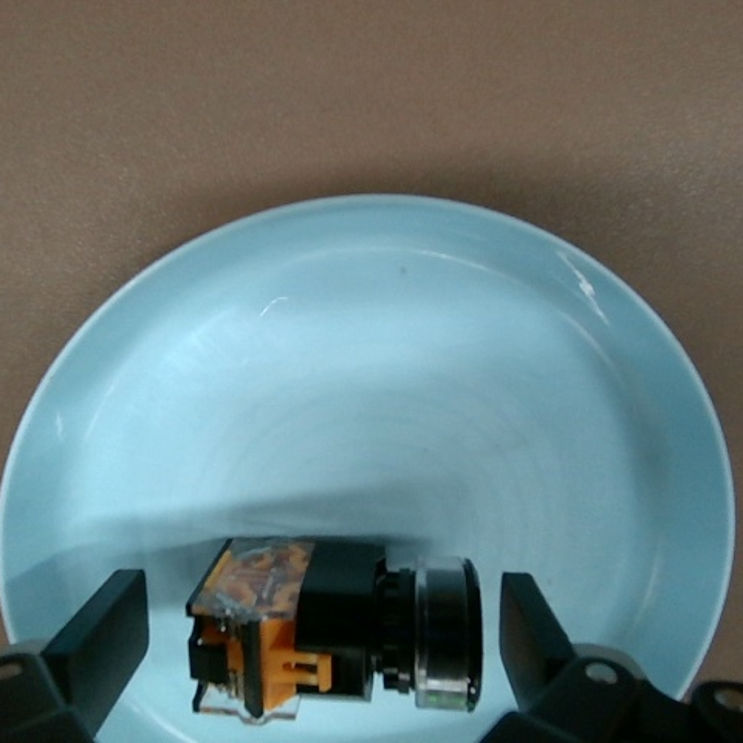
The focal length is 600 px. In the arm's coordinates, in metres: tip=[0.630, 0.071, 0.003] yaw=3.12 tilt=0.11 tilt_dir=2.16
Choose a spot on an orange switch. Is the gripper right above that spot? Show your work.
Orange switch: pixel (327, 627)
Where the gripper would land: (323, 605)
Error right in the image ~ 0.002 m
Error up in the image ~ 0.012 m, after correcting for the viewing angle (in raw pixels, the point is below the landing spot)
Image right, in the arm's axes = (cos(yaw), sin(yaw)) = (cos(3.12), sin(3.12)) = (-1.000, 0.022)
Image up, in the arm's axes = (-sin(yaw), cos(yaw)) = (-0.022, -1.000)
Move = error right * image right + error up * image up = 0.002 * (-1.000, 0.022) + 0.012 * (-0.022, -1.000) = (-0.002, -0.012) m
Target = tip + move = (0.630, 0.071) + (-0.002, -0.012) = (0.628, 0.059) m
Distance to move = sqrt((-0.002)**2 + (-0.012)**2) = 0.012 m
Lined up (within 0.02 m)? 0.012 < 0.02, so yes
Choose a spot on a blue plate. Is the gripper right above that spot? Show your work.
Blue plate: pixel (372, 356)
Where the gripper would land: (323, 605)
Error right in the image ~ 0.015 m
Error up in the image ~ 0.068 m
Image right, in the arm's axes = (cos(yaw), sin(yaw)) = (cos(3.12), sin(3.12)) = (-1.000, 0.022)
Image up, in the arm's axes = (-sin(yaw), cos(yaw)) = (-0.022, -1.000)
Move = error right * image right + error up * image up = 0.015 * (-1.000, 0.022) + 0.068 * (-0.022, -1.000) = (-0.016, -0.068) m
Target = tip + move = (0.630, 0.071) + (-0.016, -0.068) = (0.614, 0.003) m
Distance to move = sqrt((-0.016)**2 + (-0.068)**2) = 0.070 m
Lined up (within 0.02 m)? 0.070 >= 0.02, so no
